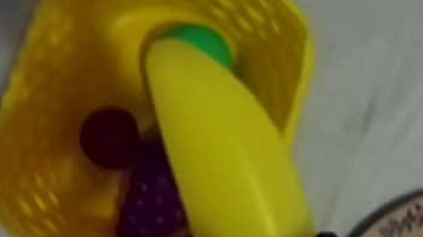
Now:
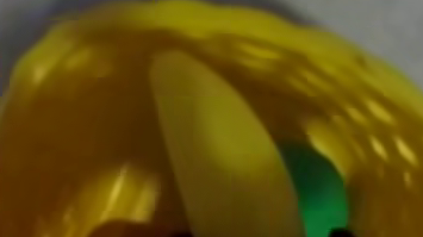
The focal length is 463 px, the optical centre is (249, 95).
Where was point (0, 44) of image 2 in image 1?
[20, 4]
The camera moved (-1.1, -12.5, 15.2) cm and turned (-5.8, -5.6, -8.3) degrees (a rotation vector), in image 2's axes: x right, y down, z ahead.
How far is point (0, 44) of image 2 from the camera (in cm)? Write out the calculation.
Match in image 1: (20, 4)
Lens distortion: too large to triangulate
Estimated depth ≈ 25.2 cm
